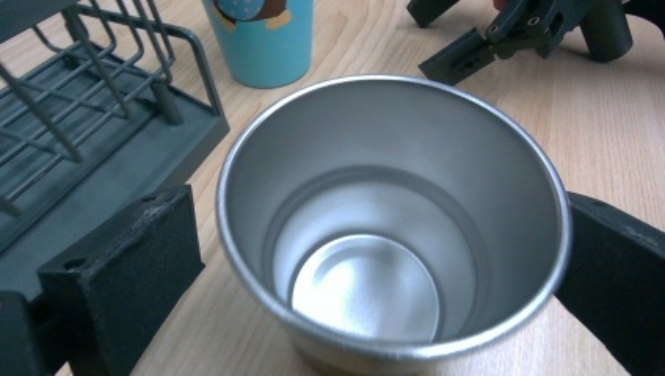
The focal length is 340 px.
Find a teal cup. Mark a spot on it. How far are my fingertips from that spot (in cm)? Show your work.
Where the fingertips would meet: at (361, 210), depth ≈ 11.4 cm
Teal cup: at (261, 38), depth ≈ 20.1 cm
Ahead = object depth - fingertip depth = 20.1 - 11.4 = 8.7 cm
Right of the fingertips ≈ -5.2 cm
Down from the fingertips ≈ -9.6 cm
Distance = sqrt(ahead^2 + right^2 + down^2) = sqrt(8.7^2 + (-5.2)^2 + (-9.6)^2) = 14.0 cm
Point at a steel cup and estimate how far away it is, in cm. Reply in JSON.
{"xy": [392, 212], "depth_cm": 13.0}
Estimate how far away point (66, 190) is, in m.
0.153
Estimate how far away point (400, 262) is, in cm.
13.4
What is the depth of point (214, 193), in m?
0.181
